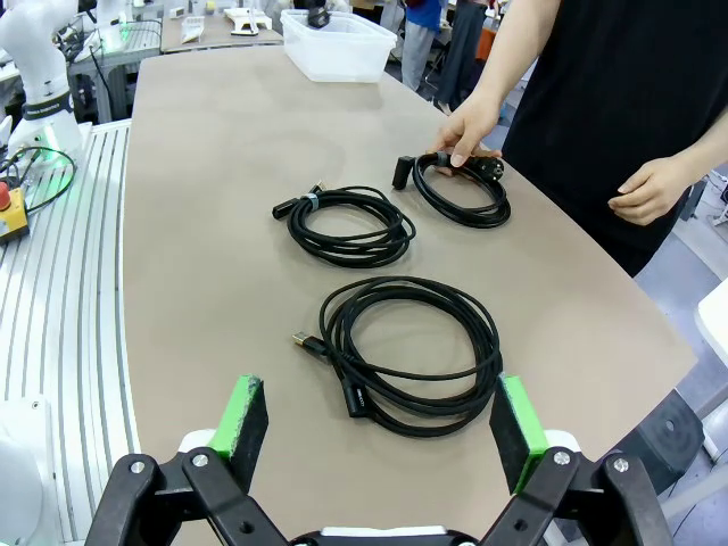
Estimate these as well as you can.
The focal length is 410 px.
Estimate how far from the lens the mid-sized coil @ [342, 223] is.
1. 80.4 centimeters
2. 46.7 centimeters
2.
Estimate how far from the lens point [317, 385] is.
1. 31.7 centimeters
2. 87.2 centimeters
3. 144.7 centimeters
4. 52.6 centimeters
1.
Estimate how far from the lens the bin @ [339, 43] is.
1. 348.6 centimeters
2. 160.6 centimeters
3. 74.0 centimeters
3.
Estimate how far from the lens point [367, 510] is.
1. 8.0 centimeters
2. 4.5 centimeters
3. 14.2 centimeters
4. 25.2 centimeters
4.
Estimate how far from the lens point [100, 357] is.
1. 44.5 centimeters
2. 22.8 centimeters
1.
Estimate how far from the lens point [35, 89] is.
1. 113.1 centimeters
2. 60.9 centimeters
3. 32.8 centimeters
2.
